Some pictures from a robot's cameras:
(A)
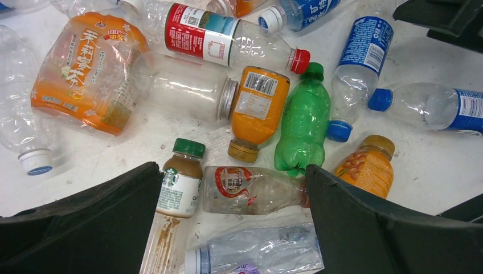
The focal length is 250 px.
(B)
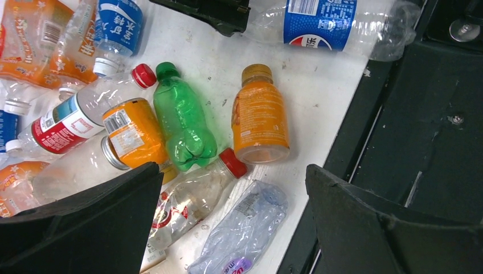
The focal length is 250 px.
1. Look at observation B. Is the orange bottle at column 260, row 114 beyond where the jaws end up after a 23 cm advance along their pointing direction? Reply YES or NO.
NO.
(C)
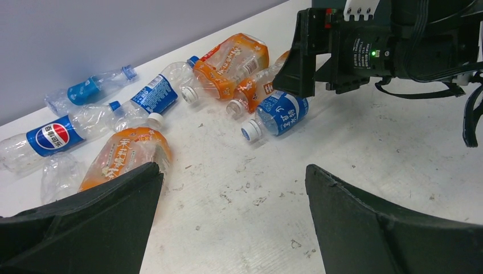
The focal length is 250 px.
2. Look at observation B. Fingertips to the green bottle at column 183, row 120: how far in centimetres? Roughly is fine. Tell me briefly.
About 17 cm straight-line.
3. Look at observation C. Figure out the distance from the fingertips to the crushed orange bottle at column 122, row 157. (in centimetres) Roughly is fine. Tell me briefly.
roughly 29 cm
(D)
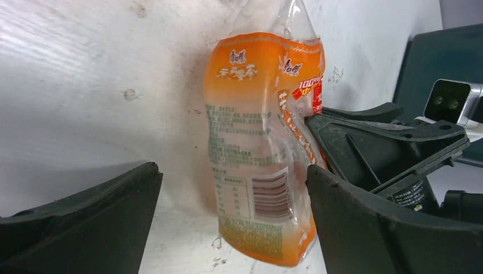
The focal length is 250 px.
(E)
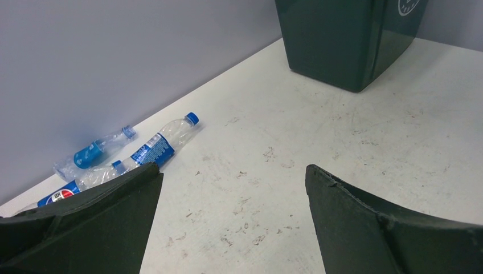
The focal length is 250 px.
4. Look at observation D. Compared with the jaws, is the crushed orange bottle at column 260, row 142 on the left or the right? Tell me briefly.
Right, no doubt.
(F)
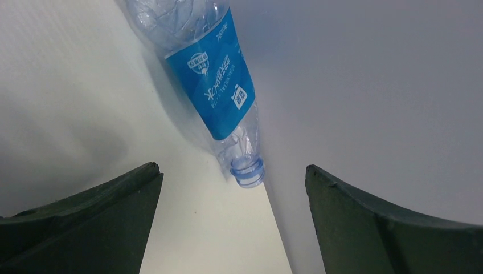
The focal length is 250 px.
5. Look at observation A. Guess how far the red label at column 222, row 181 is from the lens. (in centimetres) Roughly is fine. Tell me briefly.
Roughly 28 cm.
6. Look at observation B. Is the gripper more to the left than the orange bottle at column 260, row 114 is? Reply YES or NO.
YES.
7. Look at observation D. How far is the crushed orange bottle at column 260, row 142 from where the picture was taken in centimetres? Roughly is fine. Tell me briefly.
The camera is 13 cm from the crushed orange bottle at column 260, row 142.
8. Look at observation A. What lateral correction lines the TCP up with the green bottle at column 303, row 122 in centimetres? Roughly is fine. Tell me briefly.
8 cm to the right, approximately.
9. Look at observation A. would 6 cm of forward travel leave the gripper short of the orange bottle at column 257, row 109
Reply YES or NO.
YES.
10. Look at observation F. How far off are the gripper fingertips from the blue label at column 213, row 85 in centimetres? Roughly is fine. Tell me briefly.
Approximately 5 cm.
